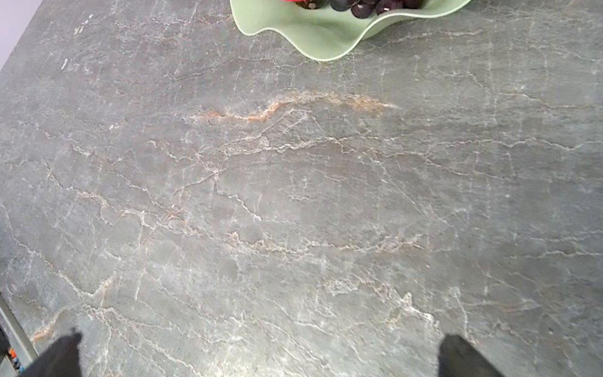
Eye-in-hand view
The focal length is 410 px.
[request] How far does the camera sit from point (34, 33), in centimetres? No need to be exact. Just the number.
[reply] 55
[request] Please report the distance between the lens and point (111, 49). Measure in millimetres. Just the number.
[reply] 448
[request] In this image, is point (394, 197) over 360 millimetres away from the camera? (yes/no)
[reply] no
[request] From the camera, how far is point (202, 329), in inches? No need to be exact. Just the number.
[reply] 12
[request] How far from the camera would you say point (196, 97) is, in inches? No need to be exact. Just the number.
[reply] 14
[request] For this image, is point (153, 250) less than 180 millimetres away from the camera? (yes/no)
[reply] no
